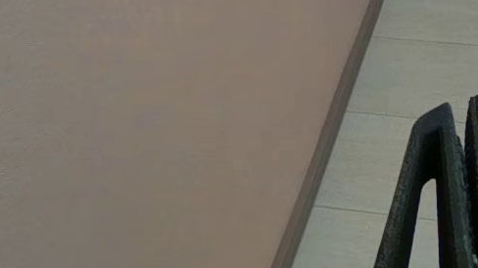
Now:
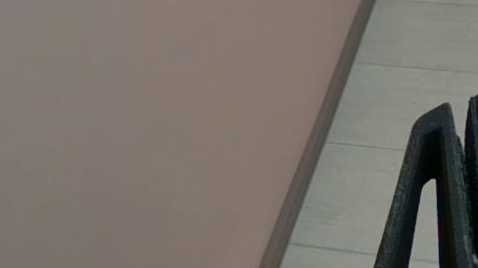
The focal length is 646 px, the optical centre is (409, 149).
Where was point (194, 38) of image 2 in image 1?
[147, 139]
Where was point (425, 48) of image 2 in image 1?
[424, 95]
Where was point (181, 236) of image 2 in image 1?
out of view
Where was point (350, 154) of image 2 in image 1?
[340, 219]
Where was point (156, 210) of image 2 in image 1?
out of view
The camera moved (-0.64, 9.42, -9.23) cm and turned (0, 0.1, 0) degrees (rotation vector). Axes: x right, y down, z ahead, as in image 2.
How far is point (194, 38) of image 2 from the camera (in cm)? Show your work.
Same point in image 1: (147, 139)
Lens distortion: small
Without the rotation = (147, 139) rotated by (0, -0.1, 0) degrees = (146, 139)
Shift in y = 139 - 38 = 101 px
Pixels from centre = 139 - 149 = -10 px
Depth = (focal length * move down - pixels from centre * move ahead) / shift = (646 * 9.42 - (-10) * (-9.23)) / 101 = (6085.32 - 92.3) / 101 = 5993.02 / 101 = 59.3 cm
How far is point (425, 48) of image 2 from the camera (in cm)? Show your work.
Same point in image 1: (424, 95)
Lens distortion: small
Without the rotation = (424, 95) rotated by (0, -0.1, 0) degrees = (423, 95)
Shift in y = 95 - 48 = 47 px
Pixels from centre = 95 - 149 = -54 px
Depth = (focal length * move down - pixels from centre * move ahead) / shift = (646 * 9.42 - (-54) * (-9.23)) / 47 = (6085.32 - 498.42) / 47 = 5586.9 / 47 = 118.9 cm
